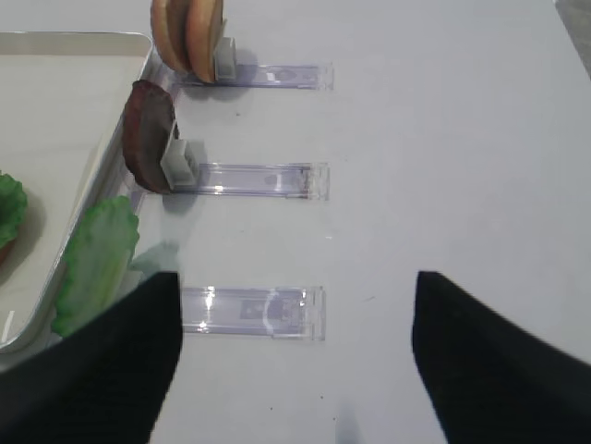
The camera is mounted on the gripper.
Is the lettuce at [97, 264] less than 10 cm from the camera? No
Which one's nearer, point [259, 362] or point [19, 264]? Point [259, 362]
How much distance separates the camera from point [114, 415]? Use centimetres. 8.2 cm
